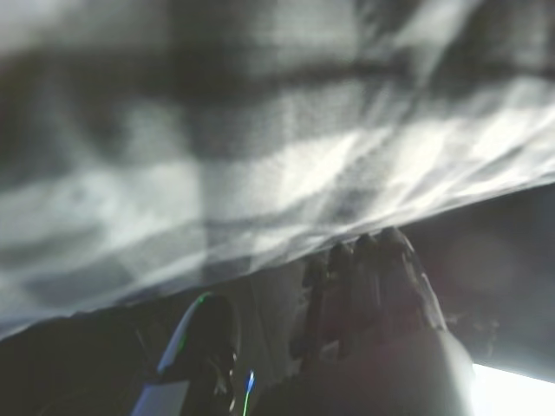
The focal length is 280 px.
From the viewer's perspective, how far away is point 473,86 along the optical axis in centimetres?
4.8

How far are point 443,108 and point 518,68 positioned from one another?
0.016 meters

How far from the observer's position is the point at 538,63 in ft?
0.165

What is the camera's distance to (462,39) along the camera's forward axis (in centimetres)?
4.4

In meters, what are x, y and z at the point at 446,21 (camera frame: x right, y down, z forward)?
(0.022, -0.030, 0.042)

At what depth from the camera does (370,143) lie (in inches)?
1.82

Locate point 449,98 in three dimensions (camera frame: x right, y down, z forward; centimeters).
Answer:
(2.6, -2.1, 4.8)

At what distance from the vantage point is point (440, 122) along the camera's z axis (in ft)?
0.163

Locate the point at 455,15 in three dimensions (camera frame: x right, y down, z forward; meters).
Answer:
(0.024, -0.031, 0.042)

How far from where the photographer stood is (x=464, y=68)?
0.152 feet

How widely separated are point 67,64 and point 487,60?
0.059 metres

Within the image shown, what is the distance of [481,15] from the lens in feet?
0.142

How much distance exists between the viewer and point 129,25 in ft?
0.090

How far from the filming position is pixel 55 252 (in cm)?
3.6

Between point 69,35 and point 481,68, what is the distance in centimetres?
5.7
